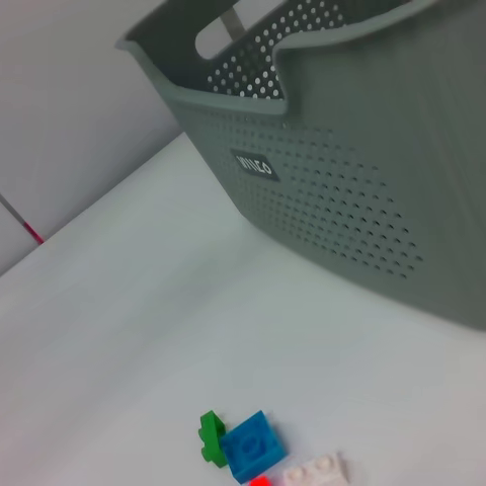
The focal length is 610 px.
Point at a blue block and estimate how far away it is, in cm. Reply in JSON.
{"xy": [251, 446], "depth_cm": 35.9}
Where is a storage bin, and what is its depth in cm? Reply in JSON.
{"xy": [373, 139], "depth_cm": 27.6}
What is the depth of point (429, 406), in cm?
32.9
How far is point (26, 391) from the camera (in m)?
0.560
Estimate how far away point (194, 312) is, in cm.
51.2
